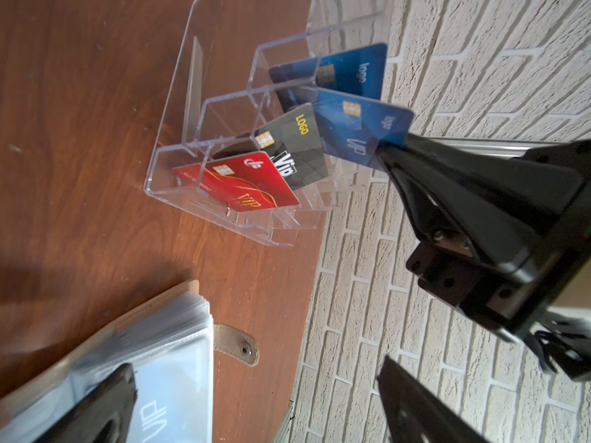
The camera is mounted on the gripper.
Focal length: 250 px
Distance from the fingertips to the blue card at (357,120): 12 centimeters.
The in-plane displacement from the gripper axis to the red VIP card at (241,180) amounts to 1 centimeter to the left and 4 centimeters up.
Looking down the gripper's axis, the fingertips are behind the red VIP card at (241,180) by 8 centimeters.
